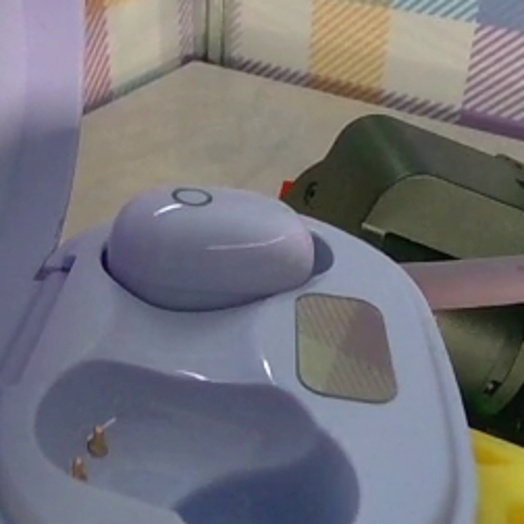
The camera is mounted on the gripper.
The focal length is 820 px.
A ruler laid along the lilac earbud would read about 0.021 m.
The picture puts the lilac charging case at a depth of 0.062 m.
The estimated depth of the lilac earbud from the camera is 0.079 m.
